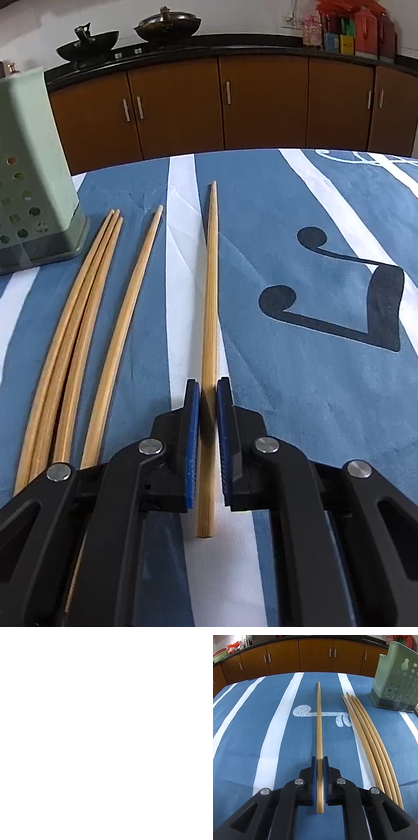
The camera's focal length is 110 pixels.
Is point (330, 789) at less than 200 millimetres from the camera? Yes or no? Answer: Yes.
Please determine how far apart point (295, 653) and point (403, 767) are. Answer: 1337 millimetres.
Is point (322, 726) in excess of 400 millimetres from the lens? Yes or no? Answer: No.
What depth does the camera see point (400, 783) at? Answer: 106 millimetres.
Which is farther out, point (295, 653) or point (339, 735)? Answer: Point (295, 653).
